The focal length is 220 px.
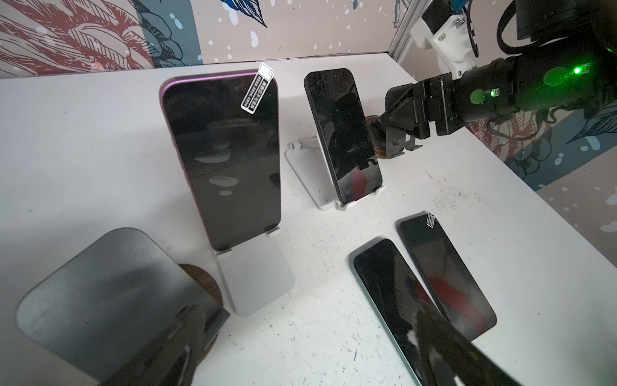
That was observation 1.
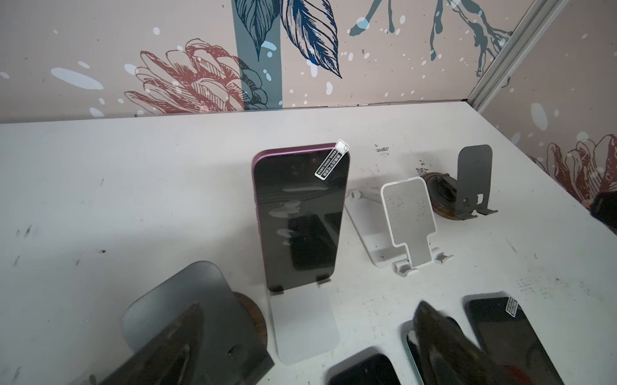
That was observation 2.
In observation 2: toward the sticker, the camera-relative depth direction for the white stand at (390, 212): closer
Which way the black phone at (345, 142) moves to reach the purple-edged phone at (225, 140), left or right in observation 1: left.
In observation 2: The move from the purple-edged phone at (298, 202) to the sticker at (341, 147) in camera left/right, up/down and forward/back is 0.03 meters to the right, 0.04 meters up and 0.02 meters back.
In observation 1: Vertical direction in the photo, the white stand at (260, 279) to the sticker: up.
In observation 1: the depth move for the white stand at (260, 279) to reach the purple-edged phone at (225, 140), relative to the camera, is closer
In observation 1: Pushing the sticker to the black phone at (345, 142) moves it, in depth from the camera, farther
